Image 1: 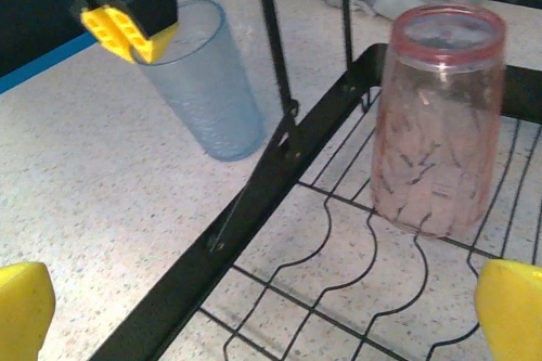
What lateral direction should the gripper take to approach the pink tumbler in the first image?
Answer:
Right
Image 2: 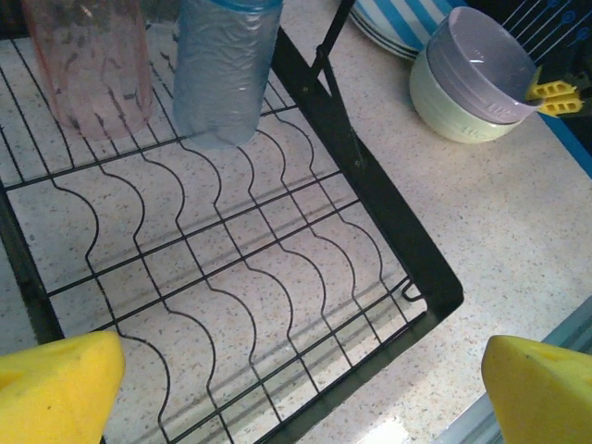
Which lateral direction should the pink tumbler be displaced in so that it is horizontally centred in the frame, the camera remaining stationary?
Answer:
Right
